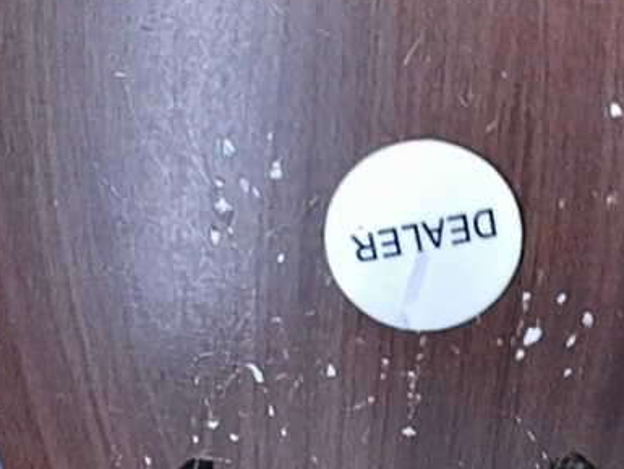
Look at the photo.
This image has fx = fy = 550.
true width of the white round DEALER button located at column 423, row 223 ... 4.8 cm
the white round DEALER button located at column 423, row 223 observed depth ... 13.1 cm
